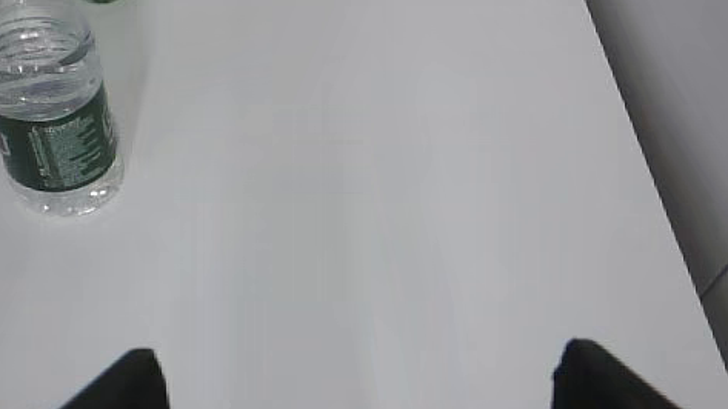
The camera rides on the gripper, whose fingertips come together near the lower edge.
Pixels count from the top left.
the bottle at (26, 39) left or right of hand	left
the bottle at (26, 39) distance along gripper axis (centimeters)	24.8
